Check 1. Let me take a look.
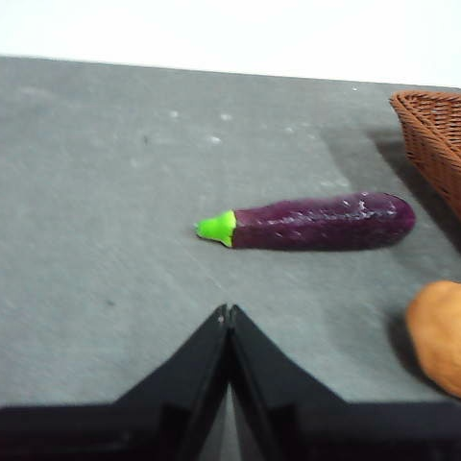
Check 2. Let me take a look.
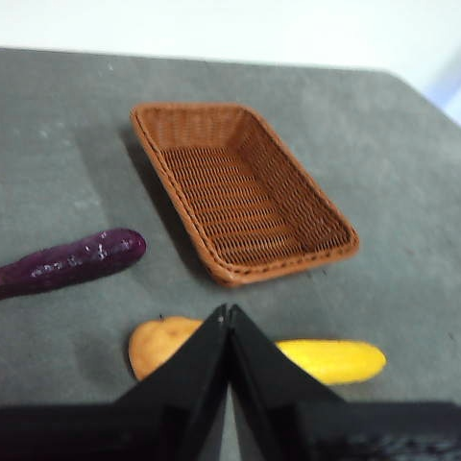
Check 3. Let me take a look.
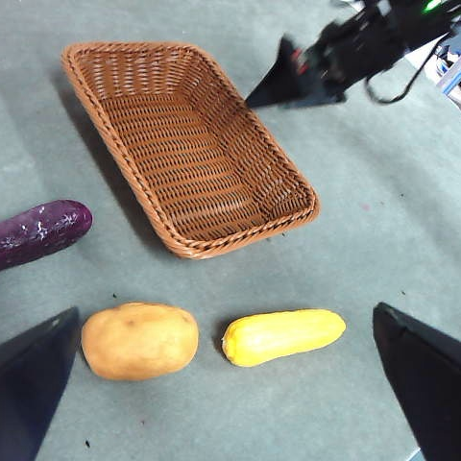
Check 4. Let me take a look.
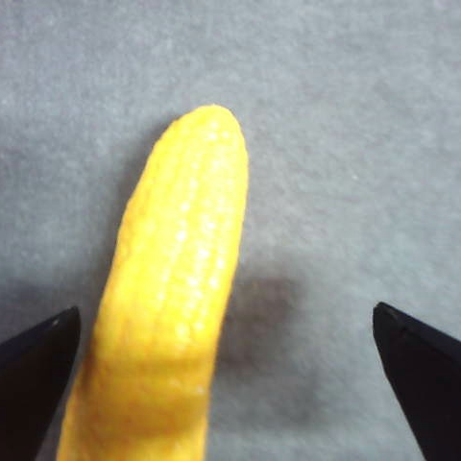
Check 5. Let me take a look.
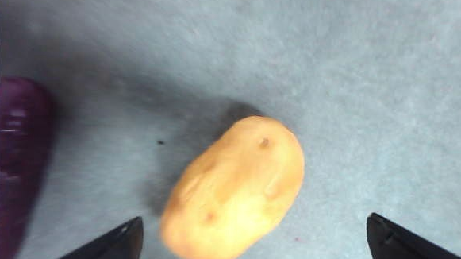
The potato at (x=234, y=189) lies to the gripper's left.
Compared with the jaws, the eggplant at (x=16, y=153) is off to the left.
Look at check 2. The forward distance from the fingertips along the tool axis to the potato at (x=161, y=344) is 0.181 metres.
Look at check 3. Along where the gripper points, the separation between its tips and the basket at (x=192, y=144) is 0.441 metres.
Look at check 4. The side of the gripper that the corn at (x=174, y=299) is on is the left.
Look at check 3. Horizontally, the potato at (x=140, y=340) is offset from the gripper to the left.
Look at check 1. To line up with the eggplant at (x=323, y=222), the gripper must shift right.
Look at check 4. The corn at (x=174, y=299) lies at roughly 0.127 metres from the camera.
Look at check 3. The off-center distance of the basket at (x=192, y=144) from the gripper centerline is 0.045 metres left.
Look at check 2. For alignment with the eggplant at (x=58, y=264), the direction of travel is left.
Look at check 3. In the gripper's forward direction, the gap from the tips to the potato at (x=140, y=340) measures 0.161 metres.
